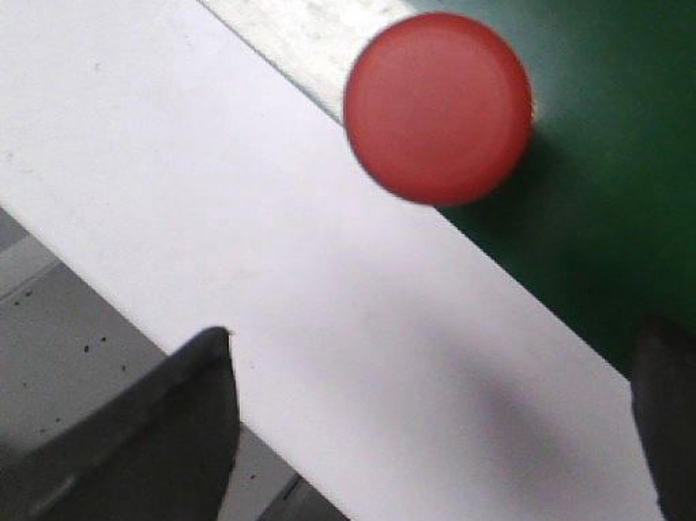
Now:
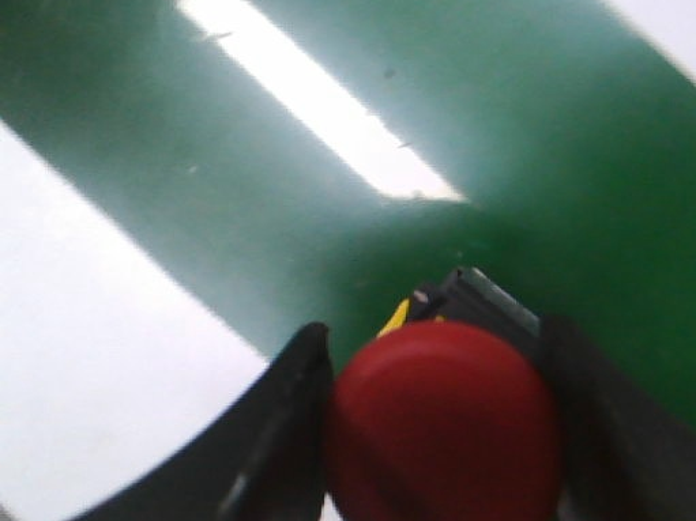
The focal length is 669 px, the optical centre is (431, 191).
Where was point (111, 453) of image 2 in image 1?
[237, 294]
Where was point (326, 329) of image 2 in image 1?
on the gripper
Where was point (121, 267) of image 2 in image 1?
[241, 119]
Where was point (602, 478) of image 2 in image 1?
on the gripper
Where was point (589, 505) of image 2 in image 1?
on the gripper
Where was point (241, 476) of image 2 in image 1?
on the gripper
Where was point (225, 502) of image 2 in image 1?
on the gripper
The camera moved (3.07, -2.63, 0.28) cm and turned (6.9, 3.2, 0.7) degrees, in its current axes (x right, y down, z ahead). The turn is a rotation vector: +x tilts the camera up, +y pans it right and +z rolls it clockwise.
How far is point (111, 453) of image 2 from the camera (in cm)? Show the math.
Same point in image 1: (237, 294)
Lens distortion: small
Corrected for the turn = (237, 294) rotated by (-6.9, -3.2, -0.7) degrees = (192, 384)
Shift in x = 192 - 111 = 81 px
Pixels from centre = 192 - 431 = -239 px
Depth = (focal length * move right - pixels from centre * move ahead) / shift = (669 * 3.07 - (-239) * 0.28) / 81 = (2053.83 - (-66.92)) / 81 = 2120.75 / 81 = 26.2 cm
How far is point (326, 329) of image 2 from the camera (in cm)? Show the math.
Same point in image 1: it moves with the camera, so can't triangulate
Estimated depth ≈ 11.3 cm
